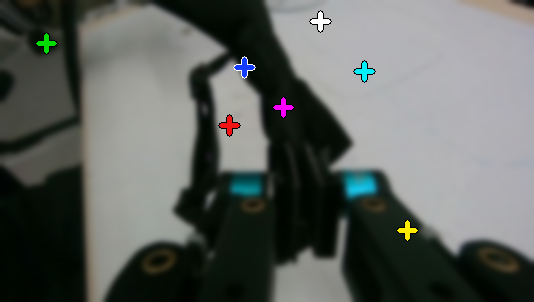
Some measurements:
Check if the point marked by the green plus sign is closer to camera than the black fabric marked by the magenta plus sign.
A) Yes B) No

B

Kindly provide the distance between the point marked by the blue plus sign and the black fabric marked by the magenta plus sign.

1.9cm

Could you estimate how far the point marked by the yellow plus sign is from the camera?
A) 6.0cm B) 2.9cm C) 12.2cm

A

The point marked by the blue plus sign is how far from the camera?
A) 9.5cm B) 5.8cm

A

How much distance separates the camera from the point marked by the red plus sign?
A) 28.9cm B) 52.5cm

A

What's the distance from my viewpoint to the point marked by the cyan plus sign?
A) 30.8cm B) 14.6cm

A

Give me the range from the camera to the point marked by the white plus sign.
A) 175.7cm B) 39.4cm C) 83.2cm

B

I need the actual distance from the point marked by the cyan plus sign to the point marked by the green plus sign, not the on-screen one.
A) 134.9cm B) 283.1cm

B

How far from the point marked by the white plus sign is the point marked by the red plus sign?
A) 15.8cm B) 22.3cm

B

